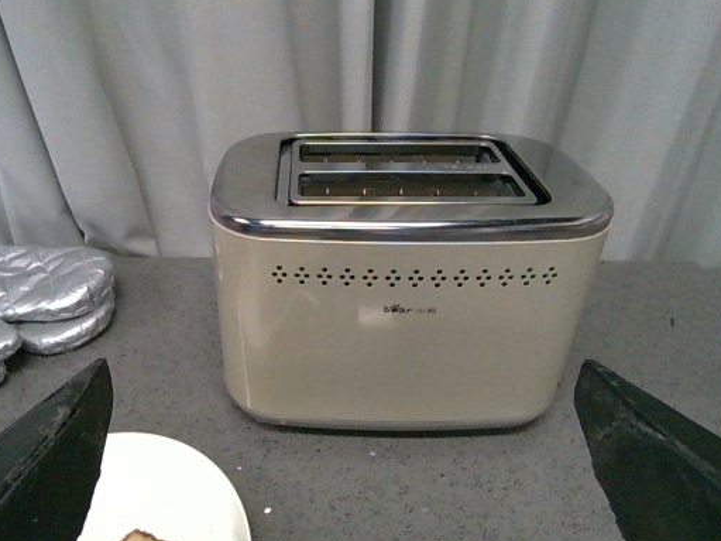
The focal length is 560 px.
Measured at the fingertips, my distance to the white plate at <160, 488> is 30.9 centimeters.
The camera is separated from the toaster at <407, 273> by 32.7 centimeters.
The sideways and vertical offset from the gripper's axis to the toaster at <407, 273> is 6.1 centimeters to the right and 10.7 centimeters down.
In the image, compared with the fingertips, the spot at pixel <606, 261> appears higher.
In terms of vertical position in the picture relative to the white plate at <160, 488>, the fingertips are further up.
